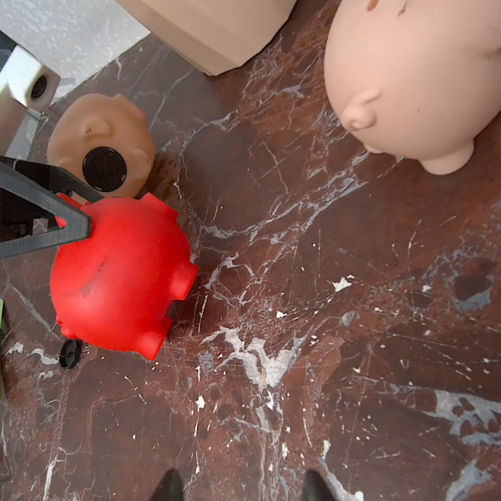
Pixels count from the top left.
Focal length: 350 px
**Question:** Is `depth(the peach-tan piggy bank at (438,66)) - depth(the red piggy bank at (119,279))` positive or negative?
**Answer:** Negative.

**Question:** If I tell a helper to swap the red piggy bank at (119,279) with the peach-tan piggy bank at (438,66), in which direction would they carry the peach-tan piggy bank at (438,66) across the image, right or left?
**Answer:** Left.

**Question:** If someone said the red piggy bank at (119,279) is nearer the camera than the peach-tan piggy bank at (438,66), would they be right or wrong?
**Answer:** Wrong.

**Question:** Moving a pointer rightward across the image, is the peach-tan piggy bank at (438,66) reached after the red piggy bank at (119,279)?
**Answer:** Yes.

